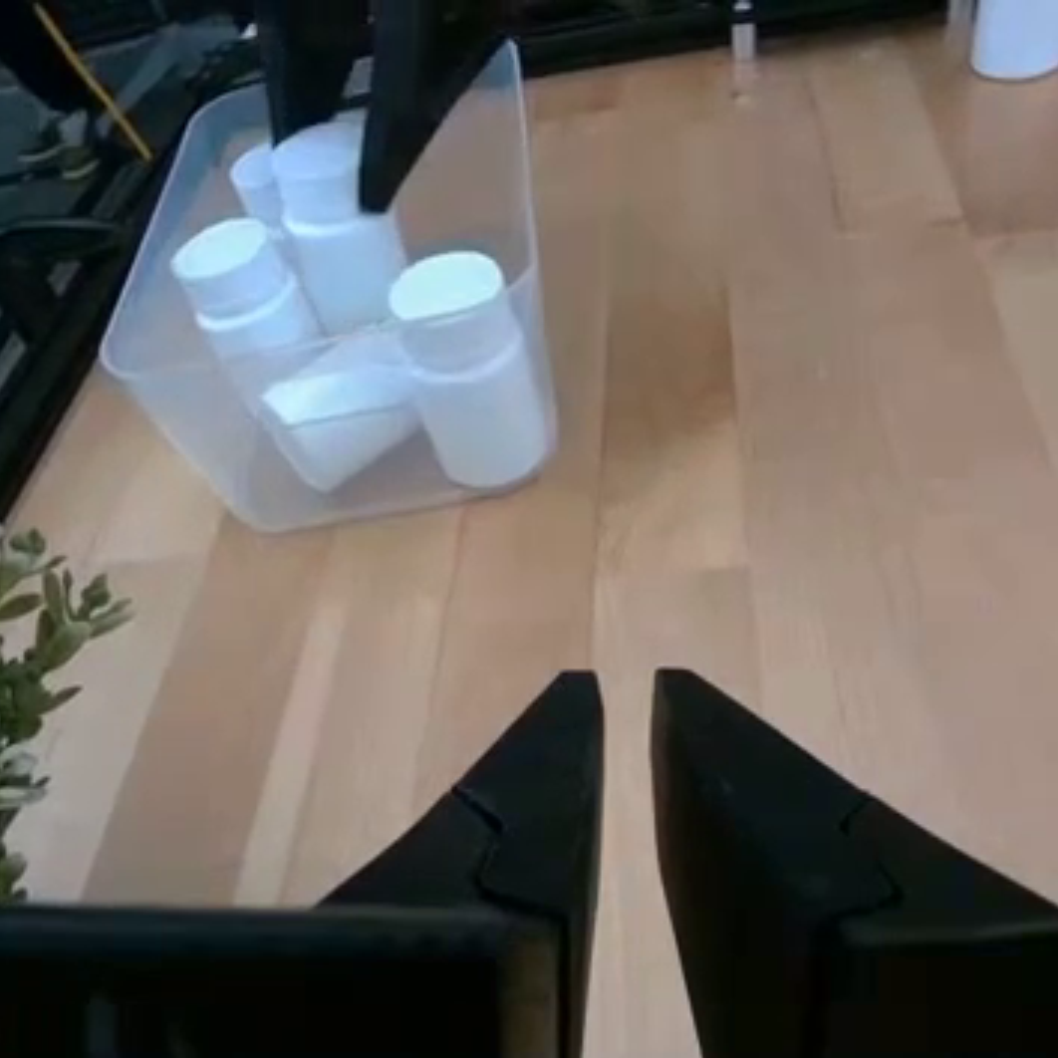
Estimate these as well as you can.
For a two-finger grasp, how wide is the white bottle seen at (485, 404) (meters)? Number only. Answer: 0.039
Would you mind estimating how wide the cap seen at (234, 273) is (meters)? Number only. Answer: 0.035
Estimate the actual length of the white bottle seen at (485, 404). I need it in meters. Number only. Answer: 0.079
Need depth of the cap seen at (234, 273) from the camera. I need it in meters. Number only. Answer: 0.331
